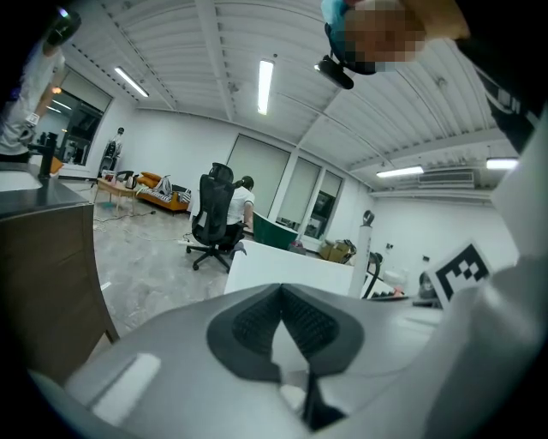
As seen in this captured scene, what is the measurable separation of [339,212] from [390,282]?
2273 mm

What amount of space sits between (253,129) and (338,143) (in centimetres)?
222.4

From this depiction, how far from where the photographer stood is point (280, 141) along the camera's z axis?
126.67 inches

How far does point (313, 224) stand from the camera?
12.352ft

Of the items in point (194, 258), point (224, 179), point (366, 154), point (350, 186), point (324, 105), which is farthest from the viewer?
point (350, 186)

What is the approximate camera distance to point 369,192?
12.057 ft

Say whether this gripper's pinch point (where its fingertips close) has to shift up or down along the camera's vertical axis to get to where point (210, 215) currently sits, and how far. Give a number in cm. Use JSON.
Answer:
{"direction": "up", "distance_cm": 8.9}

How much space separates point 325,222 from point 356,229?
3.618 ft

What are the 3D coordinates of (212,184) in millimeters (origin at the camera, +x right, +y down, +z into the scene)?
(-616, -336, 1163)

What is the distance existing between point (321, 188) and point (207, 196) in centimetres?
325.5

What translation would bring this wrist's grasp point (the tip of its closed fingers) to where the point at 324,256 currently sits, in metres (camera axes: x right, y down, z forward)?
(1.293, 0.964, 3.189)

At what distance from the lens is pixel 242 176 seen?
10.612 ft

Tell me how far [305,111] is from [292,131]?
851mm

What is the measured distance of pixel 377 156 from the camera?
236.6 centimetres

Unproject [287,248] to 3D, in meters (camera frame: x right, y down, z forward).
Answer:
(0.261, 0.671, 2.930)

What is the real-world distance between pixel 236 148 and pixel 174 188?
75.30 inches

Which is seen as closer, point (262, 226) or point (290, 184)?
point (262, 226)

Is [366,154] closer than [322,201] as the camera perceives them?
Yes

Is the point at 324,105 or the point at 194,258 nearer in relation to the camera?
the point at 194,258

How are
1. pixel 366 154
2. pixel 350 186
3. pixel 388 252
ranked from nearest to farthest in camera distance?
pixel 366 154 → pixel 388 252 → pixel 350 186

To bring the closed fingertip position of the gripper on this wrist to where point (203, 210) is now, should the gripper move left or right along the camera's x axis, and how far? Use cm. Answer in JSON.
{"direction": "left", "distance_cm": 76.5}

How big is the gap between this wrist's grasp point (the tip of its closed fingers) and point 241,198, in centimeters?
143.5

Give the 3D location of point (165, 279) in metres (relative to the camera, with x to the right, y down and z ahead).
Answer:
(-0.962, 0.523, 0.863)

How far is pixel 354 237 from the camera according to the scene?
3798mm

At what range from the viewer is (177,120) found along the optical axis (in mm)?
2558

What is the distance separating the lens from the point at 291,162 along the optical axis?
3.333m

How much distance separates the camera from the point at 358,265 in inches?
7.02
